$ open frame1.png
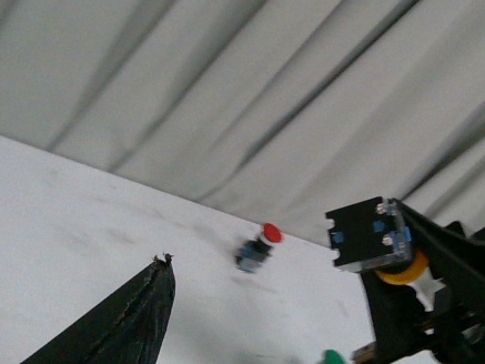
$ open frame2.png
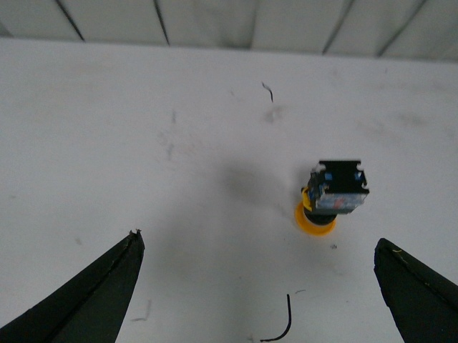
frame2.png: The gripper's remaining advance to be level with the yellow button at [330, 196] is 10.9 centimeters.
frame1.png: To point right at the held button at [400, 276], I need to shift 4.9 centimeters right and 13.1 centimeters down.
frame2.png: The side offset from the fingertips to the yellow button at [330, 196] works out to 7.1 centimeters right.
